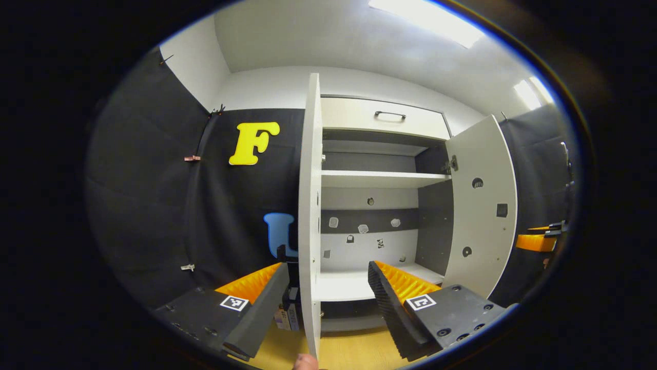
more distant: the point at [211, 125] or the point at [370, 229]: the point at [211, 125]
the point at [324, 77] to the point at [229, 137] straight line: 32.9 inches
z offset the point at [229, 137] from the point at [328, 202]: 4.7 inches
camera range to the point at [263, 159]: 26.7 inches
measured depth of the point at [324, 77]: 37.6 inches
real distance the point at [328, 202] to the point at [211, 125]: 31.1 inches
